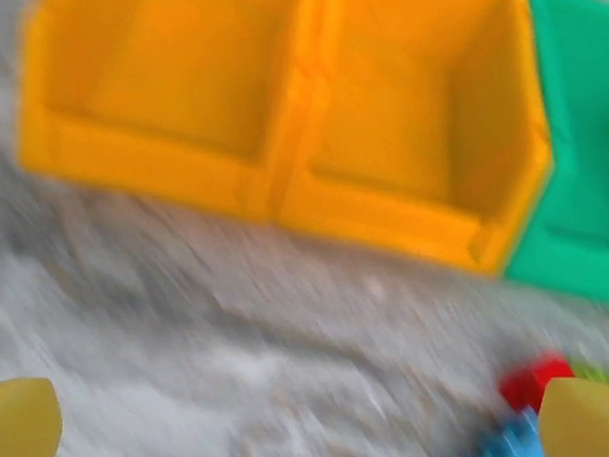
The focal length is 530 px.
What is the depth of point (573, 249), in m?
0.266
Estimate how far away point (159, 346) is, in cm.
24.5
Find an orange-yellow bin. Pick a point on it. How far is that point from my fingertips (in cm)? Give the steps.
Where the fingertips would meet: at (298, 407), depth ≈ 9.3 cm
Orange-yellow bin: at (241, 55), depth ≈ 33.3 cm
Ahead = object depth − fingertip depth = 33.3 − 9.3 = 24.0 cm
Right of the fingertips ≈ -3.3 cm
Down from the fingertips ≈ -13.4 cm
Distance = √(ahead² + right² + down²) = √(24.0² + (-3.3)² + (-13.4)²) = 27.7 cm
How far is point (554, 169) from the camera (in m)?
0.248
